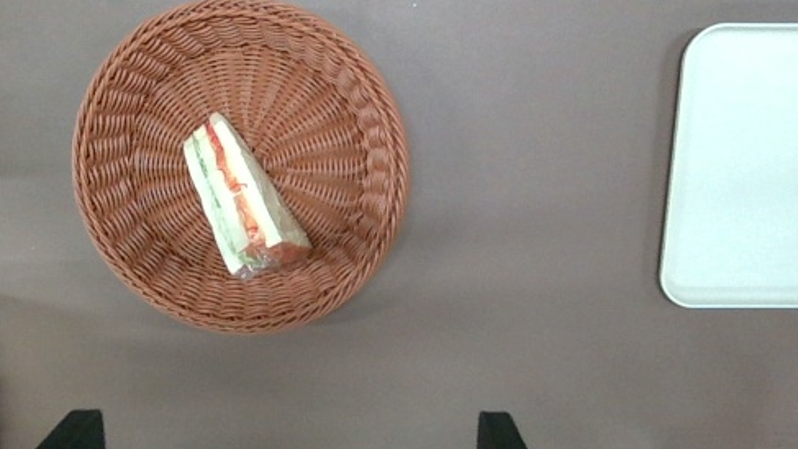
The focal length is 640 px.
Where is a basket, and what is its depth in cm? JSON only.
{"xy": [308, 102], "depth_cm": 57.8}
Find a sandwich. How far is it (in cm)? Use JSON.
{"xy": [258, 233], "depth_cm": 49.3}
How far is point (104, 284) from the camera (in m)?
0.631
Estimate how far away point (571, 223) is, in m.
0.609
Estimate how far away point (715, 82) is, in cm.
57.7
